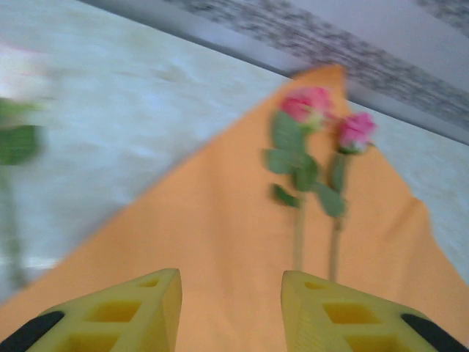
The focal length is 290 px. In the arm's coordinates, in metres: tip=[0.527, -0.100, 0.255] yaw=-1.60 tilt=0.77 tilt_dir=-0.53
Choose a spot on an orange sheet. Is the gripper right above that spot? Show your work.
Orange sheet: pixel (220, 220)
Where the gripper would land: (136, 250)
Offset right in the image ≈ 0.095 m
Offset up in the image ≈ 0.035 m
Image right, in the arm's axes = (cos(yaw), sin(yaw)) = (cos(-1.60), sin(-1.60)) = (-0.029, -1.000)
Image up, in the arm's axes = (-sin(yaw), cos(yaw)) = (1.000, -0.029)
Move = offset right · image right + offset up · image up = 0.095 · (-0.029, -1.000) + 0.035 · (1.000, -0.029) = (0.032, -0.096) m
Target = tip + move = (0.527, -0.100) + (0.032, -0.096) = (0.559, -0.196) m
Distance to move = √(0.032² + (-0.096)²) = 0.101 m
Lined up (within 0.02 m)? 0.101 ≥ 0.02, so no
